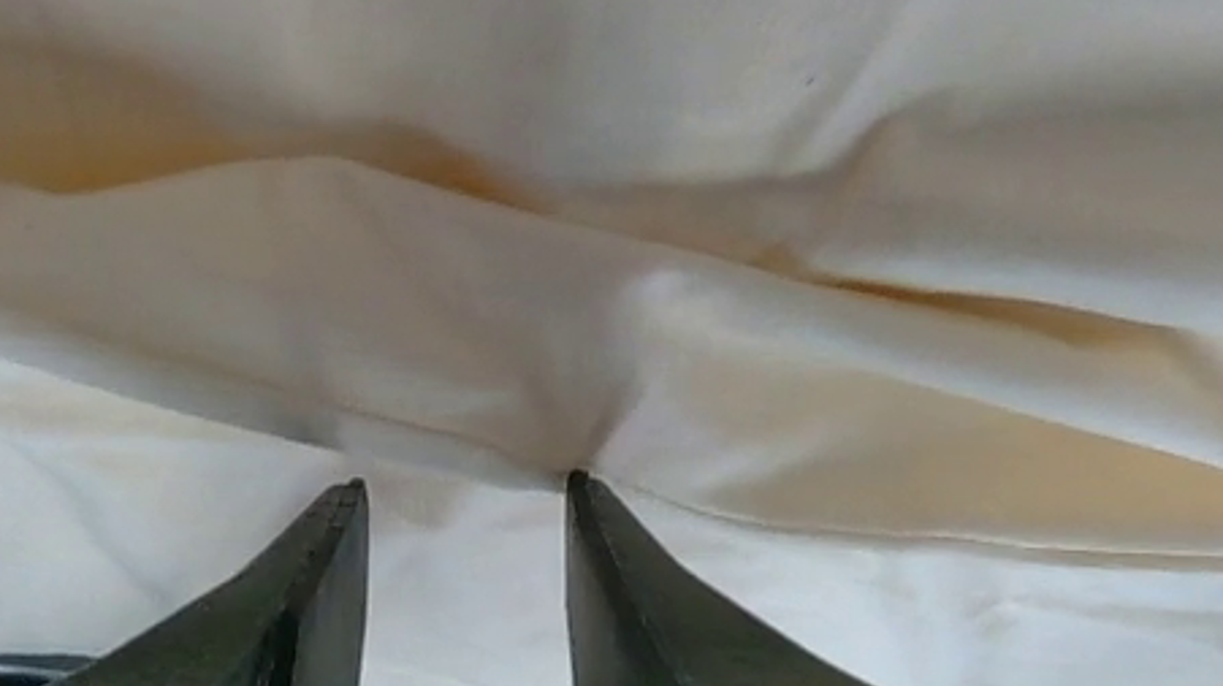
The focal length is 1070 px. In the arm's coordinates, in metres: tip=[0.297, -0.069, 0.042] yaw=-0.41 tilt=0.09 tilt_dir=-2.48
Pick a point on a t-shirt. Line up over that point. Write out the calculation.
T-shirt: pixel (486, 44)
Where the gripper would land: (469, 348)
Offset right in the picture ~ 0.003 m
Offset up in the picture ~ 0.061 m
Picture right, in the arm's axes = (cos(yaw), sin(yaw)) = (cos(-0.41), sin(-0.41)) = (0.917, -0.399)
Picture up, in the arm's axes = (-sin(yaw), cos(yaw)) = (0.399, 0.917)
Move = offset right * picture right + offset up * picture up = 0.003 * (0.917, -0.399) + 0.061 * (0.399, 0.917) = (0.027, 0.055) m
Goal = tip + move = (0.297, -0.069) + (0.027, 0.055) = (0.324, -0.014) m
Length of the move = sqrt(0.027**2 + 0.055**2) = 0.061 m
Lined up before moving (within 0.02 m)? 0.061 >= 0.02, so no
